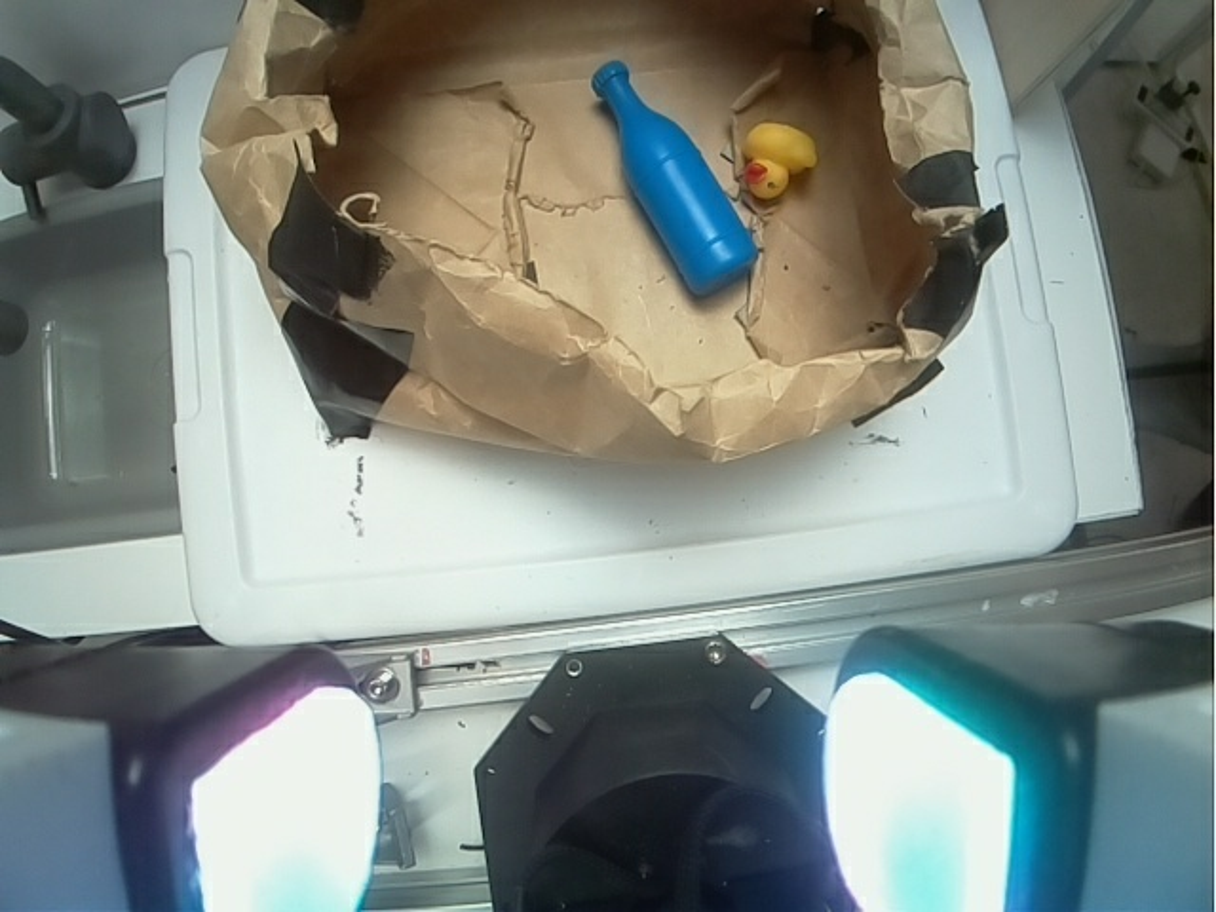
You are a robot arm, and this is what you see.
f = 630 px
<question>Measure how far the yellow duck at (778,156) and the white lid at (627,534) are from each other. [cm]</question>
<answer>18.2</answer>
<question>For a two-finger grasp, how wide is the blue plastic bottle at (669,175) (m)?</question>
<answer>0.034</answer>
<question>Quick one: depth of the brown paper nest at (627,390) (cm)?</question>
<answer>18.3</answer>
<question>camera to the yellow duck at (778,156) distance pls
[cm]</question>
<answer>27.4</answer>
